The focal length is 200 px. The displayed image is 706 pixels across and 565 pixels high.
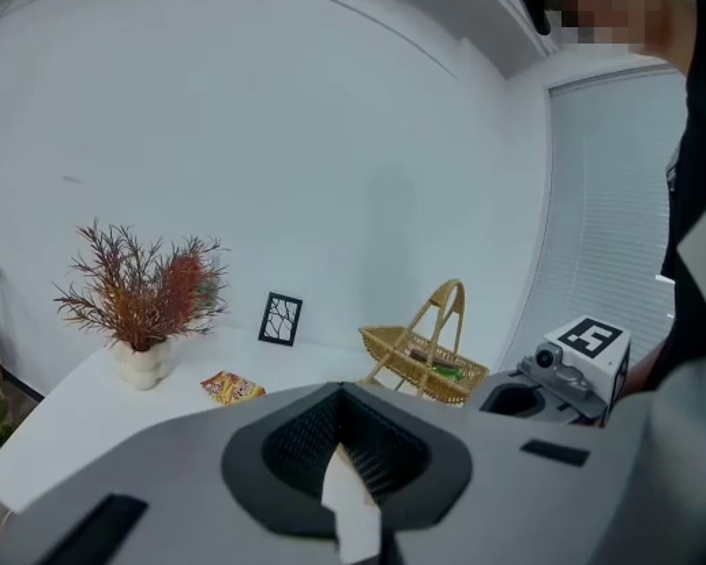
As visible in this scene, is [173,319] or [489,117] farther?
[489,117]

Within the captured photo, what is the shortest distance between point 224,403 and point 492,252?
96.8 cm

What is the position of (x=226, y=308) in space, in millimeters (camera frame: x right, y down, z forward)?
(-385, 80, 562)

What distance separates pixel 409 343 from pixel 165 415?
1.489 feet

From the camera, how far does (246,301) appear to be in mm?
583

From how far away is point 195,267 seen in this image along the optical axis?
282 millimetres

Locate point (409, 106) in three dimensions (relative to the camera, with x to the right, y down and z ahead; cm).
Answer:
(23.1, -68.4, 64.9)

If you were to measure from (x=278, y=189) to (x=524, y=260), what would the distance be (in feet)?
3.318

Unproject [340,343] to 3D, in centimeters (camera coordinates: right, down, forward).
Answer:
(-4.4, 21.6, 70.3)

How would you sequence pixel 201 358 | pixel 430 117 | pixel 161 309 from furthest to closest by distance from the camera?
pixel 430 117
pixel 201 358
pixel 161 309

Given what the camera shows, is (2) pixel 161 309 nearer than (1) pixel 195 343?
Yes

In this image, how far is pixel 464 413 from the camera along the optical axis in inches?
2.57

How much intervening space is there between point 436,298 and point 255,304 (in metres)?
0.530

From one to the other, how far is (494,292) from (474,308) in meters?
0.118

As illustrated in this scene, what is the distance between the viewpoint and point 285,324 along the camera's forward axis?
2.032 ft

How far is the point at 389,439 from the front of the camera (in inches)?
2.63

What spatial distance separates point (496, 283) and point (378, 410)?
2.947 feet

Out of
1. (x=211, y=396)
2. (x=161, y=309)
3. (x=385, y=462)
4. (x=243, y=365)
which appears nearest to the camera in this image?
(x=385, y=462)

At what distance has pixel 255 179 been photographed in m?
0.532

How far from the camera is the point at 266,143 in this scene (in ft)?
1.709

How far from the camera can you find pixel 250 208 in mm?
543

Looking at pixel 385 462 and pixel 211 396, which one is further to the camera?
pixel 211 396

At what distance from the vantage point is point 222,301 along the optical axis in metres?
0.554
